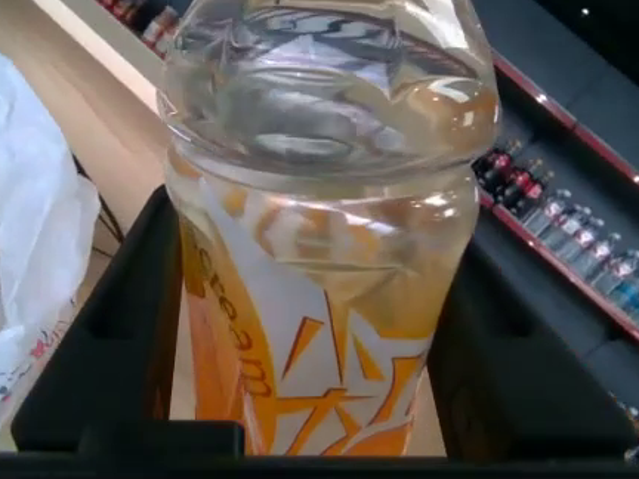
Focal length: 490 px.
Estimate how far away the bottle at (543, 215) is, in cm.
160.4
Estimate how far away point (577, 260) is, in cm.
166.6
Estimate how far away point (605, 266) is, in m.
1.65
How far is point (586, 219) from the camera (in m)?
1.65
